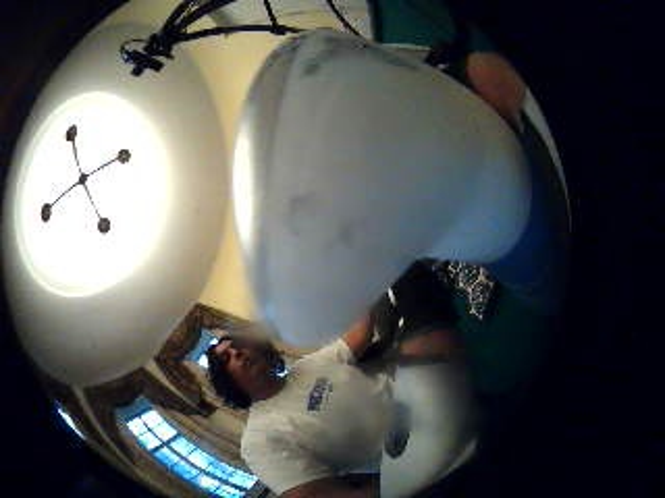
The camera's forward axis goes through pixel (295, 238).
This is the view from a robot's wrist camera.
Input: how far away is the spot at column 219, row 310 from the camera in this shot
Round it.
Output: 280 cm from the camera.
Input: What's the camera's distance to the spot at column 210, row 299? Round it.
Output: I'd say 309 cm.
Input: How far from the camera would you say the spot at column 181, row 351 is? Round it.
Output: About 203 cm.
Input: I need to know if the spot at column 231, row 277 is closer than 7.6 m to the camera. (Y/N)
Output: Y.
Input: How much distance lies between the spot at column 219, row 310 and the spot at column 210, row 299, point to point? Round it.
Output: I get 45 cm.
